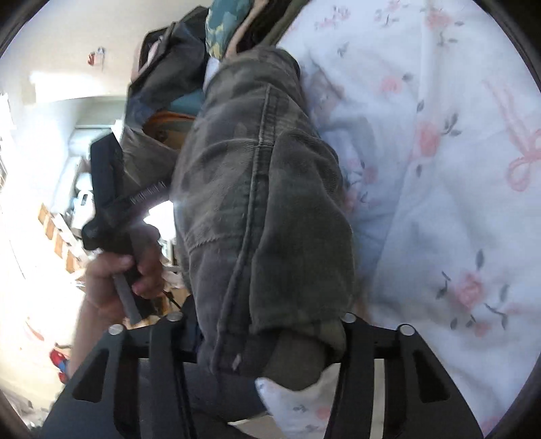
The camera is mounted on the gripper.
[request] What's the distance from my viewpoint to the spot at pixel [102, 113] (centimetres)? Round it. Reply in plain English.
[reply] Seen from the camera, the spot at pixel [102, 113] lies at a depth of 213 cm.
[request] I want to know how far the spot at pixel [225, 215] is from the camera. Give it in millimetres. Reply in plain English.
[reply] From where the picture was taken, the spot at pixel [225, 215] is about 86 mm away.
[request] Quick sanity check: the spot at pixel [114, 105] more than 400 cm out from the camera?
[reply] No.
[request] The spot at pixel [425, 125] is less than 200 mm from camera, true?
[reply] Yes.
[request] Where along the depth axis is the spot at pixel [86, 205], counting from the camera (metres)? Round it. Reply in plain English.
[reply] The estimated depth of the spot at pixel [86, 205] from the camera is 1.98 m.
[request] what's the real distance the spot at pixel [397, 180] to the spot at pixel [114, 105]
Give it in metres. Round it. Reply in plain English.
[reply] The distance of the spot at pixel [397, 180] from the spot at pixel [114, 105] is about 3.62 m.
